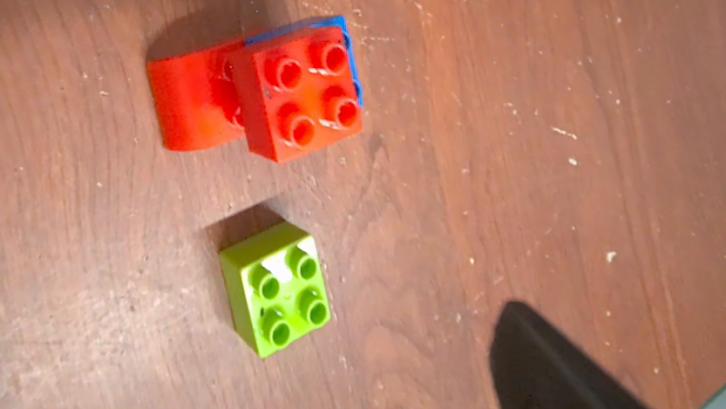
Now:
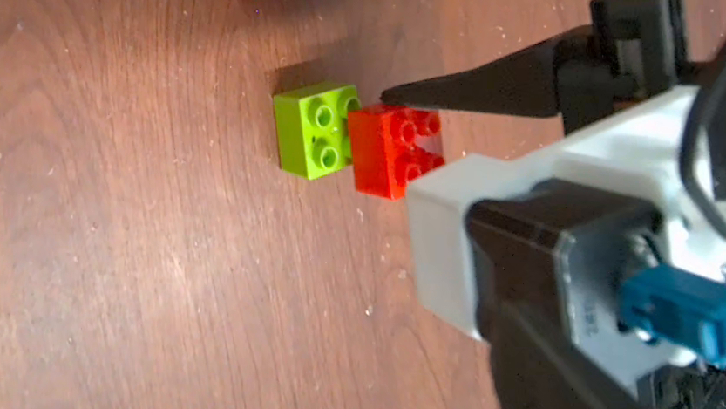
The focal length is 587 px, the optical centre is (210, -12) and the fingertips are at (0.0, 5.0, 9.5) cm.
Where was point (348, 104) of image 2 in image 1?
[301, 266]
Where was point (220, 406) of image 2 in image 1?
out of view
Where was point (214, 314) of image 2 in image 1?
out of view
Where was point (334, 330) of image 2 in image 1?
out of view
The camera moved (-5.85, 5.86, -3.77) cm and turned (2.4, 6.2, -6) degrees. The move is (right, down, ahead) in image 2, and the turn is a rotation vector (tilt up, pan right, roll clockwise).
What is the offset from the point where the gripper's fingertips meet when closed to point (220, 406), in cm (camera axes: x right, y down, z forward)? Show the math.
Match in image 1: out of view, so can't triangulate
Estimated depth ≈ 23.9 cm
Right of the camera ≈ 0.4 cm
Down from the camera ≈ 15.9 cm
From the fingertips = (right, down, depth) - fingertips = (0.4, 15.9, 23.9) - (0.0, 5.0, 9.5) = (0.4, 10.9, 14.4) cm
Would the fingertips close on that exact spot? no
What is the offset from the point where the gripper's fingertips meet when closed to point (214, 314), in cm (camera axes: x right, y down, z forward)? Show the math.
Match in image 1: out of view, so can't triangulate
Estimated depth ≈ 23.9 cm
Right of the camera ≈ 0.2 cm
Down from the camera ≈ 12.4 cm
From the fingertips = (right, down, depth) - fingertips = (0.2, 12.4, 23.9) - (0.0, 5.0, 9.5) = (0.2, 7.4, 14.4) cm
Would the fingertips close on that exact spot? no
